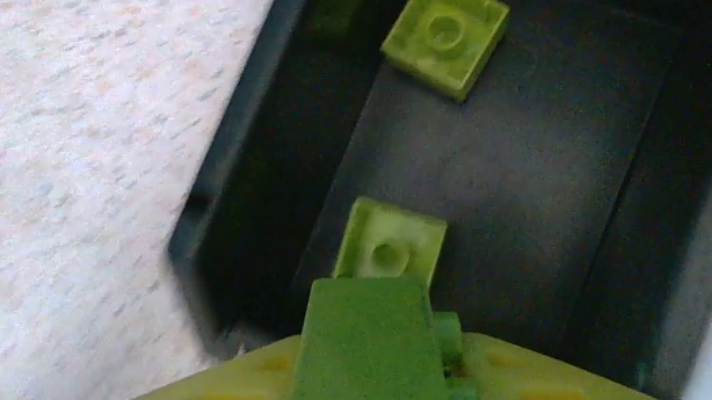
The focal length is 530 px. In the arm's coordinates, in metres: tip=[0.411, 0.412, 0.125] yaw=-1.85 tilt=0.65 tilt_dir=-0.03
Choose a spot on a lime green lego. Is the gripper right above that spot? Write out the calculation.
Lime green lego: at (360, 355)
Where the gripper would land: (385, 362)
Error right in the image ≈ 0.002 m
Error up in the image ≈ 0.006 m
Image right, in the arm's axes = (cos(yaw), sin(yaw)) = (cos(-1.85), sin(-1.85)) = (-0.276, -0.961)
Image up, in the arm's axes = (-sin(yaw), cos(yaw)) = (0.961, -0.276)
Move = error right * image right + error up * image up = 0.002 * (-0.276, -0.961) + 0.006 * (0.961, -0.276) = (0.005, -0.004) m
Target = tip + move = (0.411, 0.412) + (0.005, -0.004) = (0.416, 0.408) m
Distance to move = sqrt(0.005^2 + (-0.004)^2) = 0.006 m
Lined up (within 0.02 m)? 0.006 < 0.02, so yes
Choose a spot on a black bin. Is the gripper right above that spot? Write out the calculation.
Black bin: at (256, 167)
Where the gripper would land: (385, 362)
Error right in the image ≈ -0.041 m
Error up in the image ≈ 0.042 m
Image right, in the arm's axes = (cos(yaw), sin(yaw)) = (cos(-1.85), sin(-1.85)) = (-0.276, -0.961)
Image up, in the arm's axes = (-sin(yaw), cos(yaw)) = (0.961, -0.276)
Move = error right * image right + error up * image up = -0.041 * (-0.276, -0.961) + 0.042 * (0.961, -0.276) = (0.052, 0.028) m
Target = tip + move = (0.411, 0.412) + (0.052, 0.028) = (0.463, 0.440) m
Distance to move = sqrt(0.052^2 + 0.028^2) = 0.059 m
Lined up (within 0.02 m)? 0.059 >= 0.02, so no
